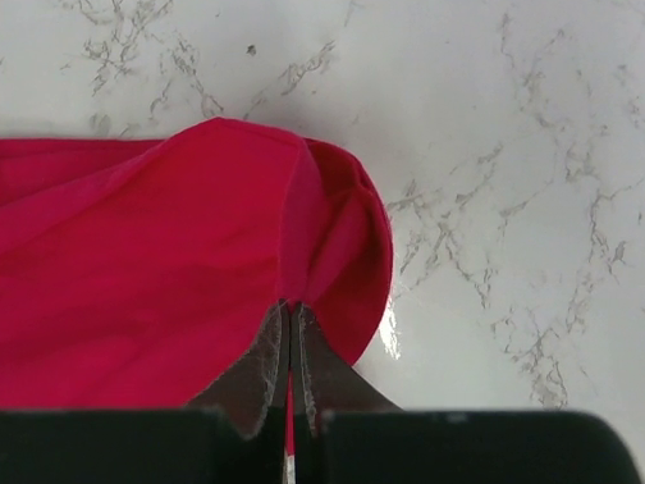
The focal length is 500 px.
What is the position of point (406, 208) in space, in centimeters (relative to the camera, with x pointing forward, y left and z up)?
(29.0, -4.8, 1.9)

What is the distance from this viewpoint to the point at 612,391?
11.89 inches

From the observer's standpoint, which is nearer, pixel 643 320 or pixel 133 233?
pixel 133 233

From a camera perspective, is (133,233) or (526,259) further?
(526,259)

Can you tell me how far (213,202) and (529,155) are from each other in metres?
0.179

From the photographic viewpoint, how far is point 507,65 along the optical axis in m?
0.283

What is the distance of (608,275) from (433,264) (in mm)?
102

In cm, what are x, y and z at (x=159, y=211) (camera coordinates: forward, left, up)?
(26.6, 8.8, 1.6)

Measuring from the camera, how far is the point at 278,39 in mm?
280

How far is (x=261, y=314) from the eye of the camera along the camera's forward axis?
10.61 inches

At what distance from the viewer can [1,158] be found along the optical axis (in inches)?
10.50

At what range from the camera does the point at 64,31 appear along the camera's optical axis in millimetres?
278

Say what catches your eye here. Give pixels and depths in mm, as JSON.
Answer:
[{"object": "cloth", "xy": [147, 247], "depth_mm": 271}]

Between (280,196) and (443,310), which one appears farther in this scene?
(443,310)

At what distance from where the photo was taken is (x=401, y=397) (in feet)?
0.988

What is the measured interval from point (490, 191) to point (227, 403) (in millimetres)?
245

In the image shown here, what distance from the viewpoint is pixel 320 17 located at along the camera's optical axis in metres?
0.279

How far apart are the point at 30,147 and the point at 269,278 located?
0.153 meters
